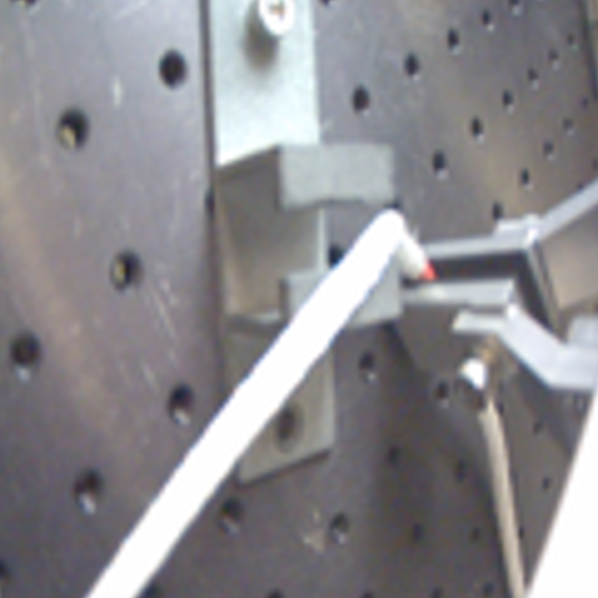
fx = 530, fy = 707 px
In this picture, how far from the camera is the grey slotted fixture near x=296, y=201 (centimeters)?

9.2 cm

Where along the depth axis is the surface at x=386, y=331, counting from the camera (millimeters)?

144 mm

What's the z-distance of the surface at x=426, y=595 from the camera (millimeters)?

159 mm

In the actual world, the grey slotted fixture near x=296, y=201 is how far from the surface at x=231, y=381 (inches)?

1.4 in

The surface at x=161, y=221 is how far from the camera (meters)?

0.105 m

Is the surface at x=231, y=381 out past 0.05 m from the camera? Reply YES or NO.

YES

